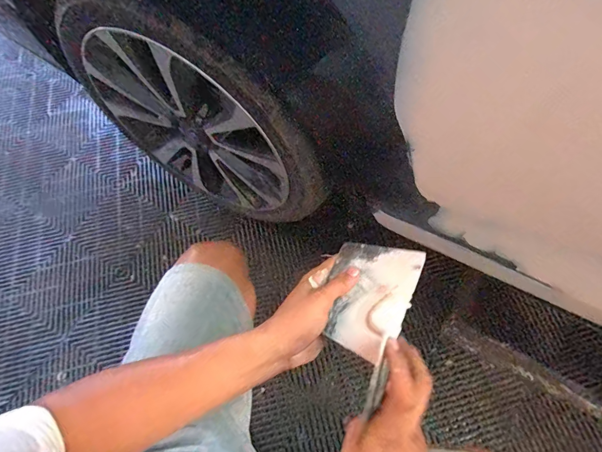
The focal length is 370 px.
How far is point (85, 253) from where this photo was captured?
1049 mm

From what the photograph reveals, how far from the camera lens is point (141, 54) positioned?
0.67 metres

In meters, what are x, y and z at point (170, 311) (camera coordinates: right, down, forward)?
(-0.201, 0.133, 0.581)

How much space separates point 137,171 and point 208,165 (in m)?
0.35

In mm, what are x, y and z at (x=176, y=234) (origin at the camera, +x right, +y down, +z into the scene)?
(-354, 23, 1067)

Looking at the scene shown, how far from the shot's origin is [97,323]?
38.55 inches

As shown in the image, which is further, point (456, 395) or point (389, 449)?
point (456, 395)

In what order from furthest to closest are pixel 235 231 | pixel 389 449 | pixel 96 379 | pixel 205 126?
1. pixel 235 231
2. pixel 205 126
3. pixel 96 379
4. pixel 389 449

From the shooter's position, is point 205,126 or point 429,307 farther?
point 429,307

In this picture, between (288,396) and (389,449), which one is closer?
(389,449)

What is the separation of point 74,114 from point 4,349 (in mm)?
734

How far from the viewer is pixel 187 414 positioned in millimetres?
390

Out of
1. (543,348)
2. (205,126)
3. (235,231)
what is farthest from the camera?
(235,231)

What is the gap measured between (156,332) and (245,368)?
235 millimetres

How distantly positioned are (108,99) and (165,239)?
39.5 centimetres

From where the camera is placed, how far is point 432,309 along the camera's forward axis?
92.8 cm

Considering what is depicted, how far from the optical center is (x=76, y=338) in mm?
963

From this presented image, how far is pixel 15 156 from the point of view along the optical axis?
1233 mm

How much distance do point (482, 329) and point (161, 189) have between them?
0.98 metres

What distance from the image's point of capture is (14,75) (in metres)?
1.34

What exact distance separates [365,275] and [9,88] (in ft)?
4.91

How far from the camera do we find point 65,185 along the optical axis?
3.737 ft

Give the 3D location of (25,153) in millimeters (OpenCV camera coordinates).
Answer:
(-893, -235, 1239)
